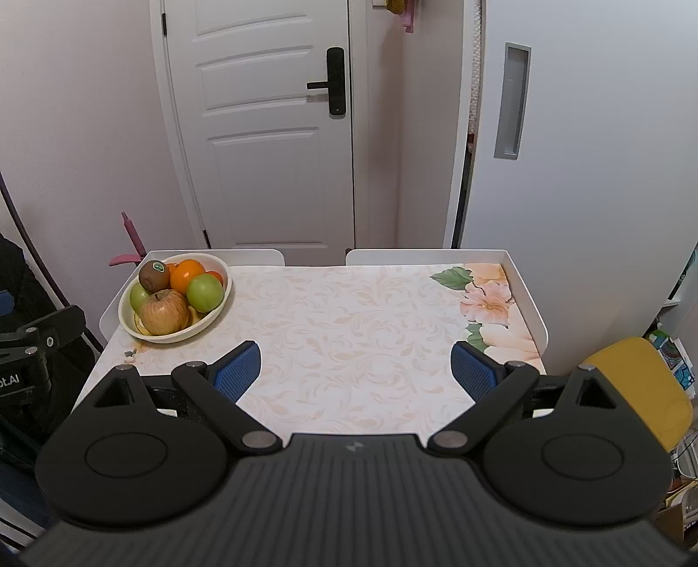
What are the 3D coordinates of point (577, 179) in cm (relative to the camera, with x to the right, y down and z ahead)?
(43.4, -17.3, 50.3)

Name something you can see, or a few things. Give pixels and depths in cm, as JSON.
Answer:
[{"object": "brown kiwi", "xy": [154, 269], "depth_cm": 41.6}, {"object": "reddish-yellow apple", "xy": [165, 311], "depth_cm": 38.4}, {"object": "round cream ceramic bowl", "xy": [175, 335], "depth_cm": 38.7}]

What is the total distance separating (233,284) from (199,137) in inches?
41.70

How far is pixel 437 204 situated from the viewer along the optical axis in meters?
0.64

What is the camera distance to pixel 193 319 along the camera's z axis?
446mm

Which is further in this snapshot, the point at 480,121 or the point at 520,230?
the point at 520,230

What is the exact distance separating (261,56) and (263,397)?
1.23m

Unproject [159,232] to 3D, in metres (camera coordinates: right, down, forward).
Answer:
(-0.845, -0.159, 1.237)

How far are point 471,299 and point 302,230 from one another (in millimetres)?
1167

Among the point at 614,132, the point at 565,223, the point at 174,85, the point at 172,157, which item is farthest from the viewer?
the point at 172,157

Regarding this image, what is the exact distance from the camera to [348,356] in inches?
16.05

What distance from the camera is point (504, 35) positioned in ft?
1.19

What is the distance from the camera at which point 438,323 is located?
0.45 metres

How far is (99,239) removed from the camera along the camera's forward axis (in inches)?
33.78

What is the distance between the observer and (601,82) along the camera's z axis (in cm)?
37.5

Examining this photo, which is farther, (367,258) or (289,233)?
(289,233)

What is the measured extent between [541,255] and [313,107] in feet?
3.29

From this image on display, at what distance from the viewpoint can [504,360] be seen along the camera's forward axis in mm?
387
